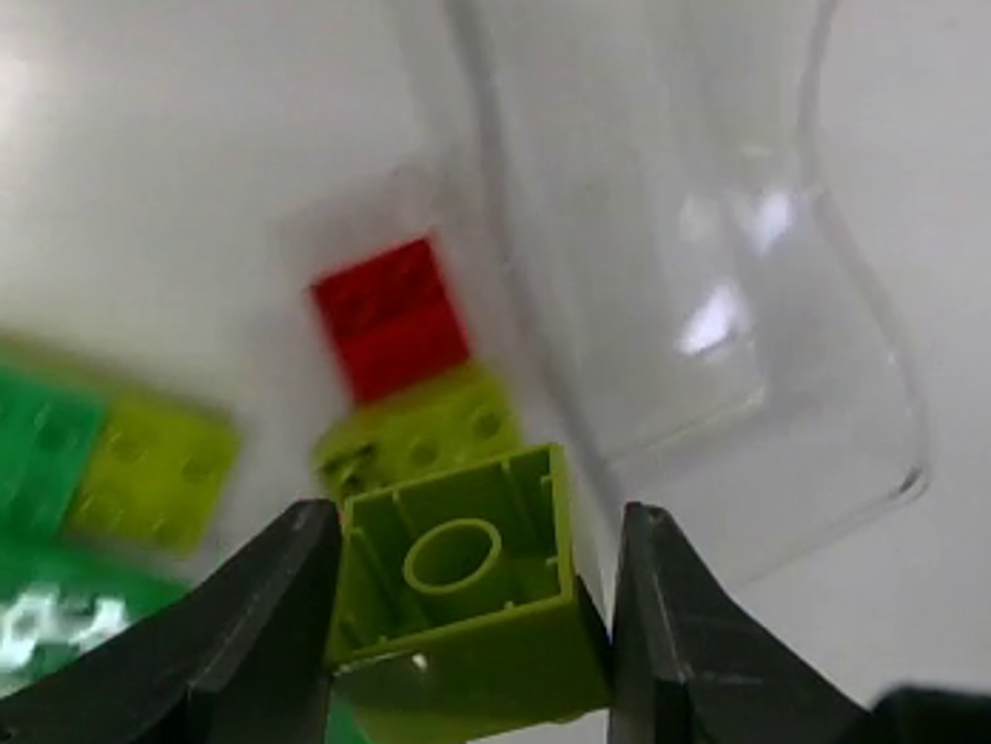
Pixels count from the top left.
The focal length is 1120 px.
Prompt: How much jaw opening does the red lego located at (385,306) require, in inches? Return JSON.
Response: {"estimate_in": 1.1}

Prompt: distance from camera to the yellow-green lego located at (454,420), in inches? Return JSON.
Response: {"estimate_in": 9.9}

